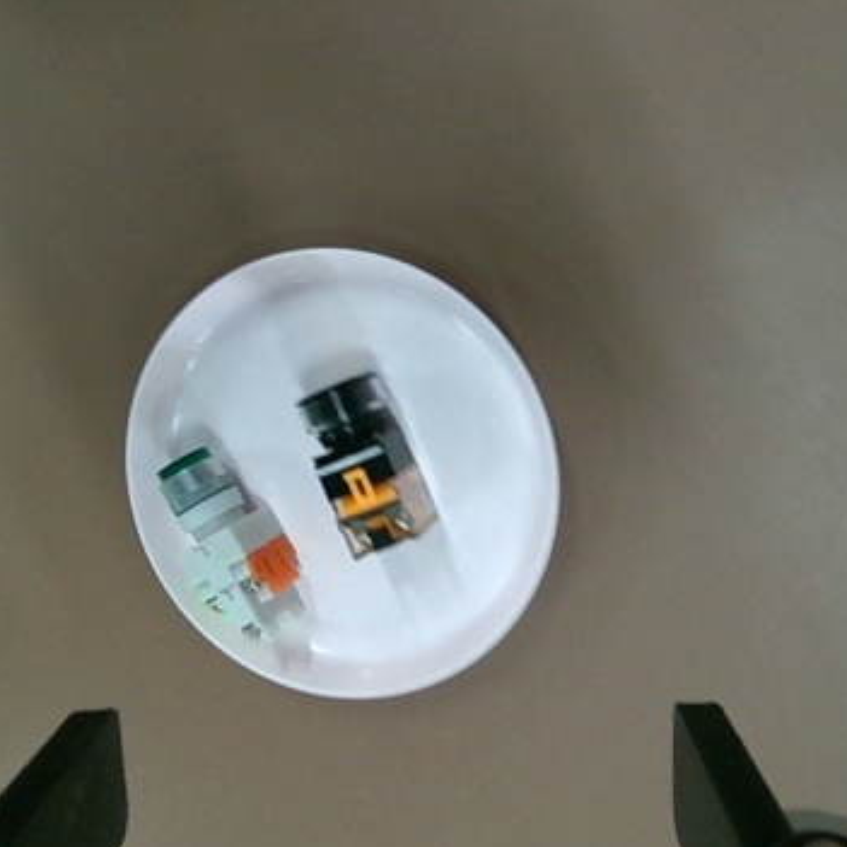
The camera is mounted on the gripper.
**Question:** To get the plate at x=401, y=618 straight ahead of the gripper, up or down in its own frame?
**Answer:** down

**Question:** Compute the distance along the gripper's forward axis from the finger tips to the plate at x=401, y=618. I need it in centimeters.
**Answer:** 21.9 centimeters

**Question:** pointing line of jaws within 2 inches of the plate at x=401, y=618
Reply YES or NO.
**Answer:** NO

